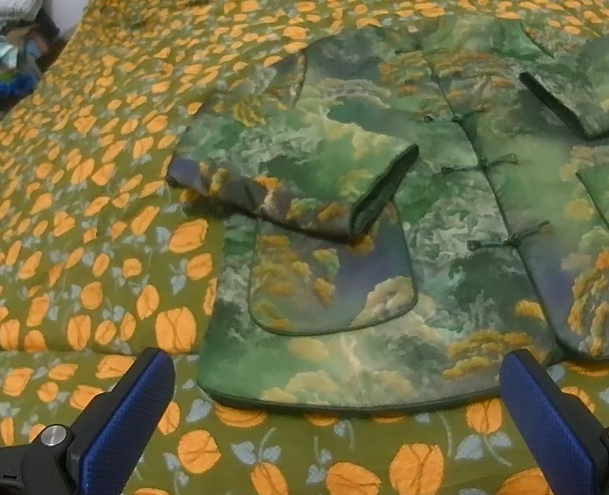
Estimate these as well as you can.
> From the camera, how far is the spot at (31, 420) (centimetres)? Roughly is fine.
28 centimetres.
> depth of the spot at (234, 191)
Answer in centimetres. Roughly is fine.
36 centimetres.
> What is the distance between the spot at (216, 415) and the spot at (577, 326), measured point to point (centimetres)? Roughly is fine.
27 centimetres.
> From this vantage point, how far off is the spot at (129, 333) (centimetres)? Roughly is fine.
35 centimetres.
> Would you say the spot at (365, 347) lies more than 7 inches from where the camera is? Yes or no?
Yes.
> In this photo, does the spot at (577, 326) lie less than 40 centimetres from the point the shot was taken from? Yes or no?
Yes.
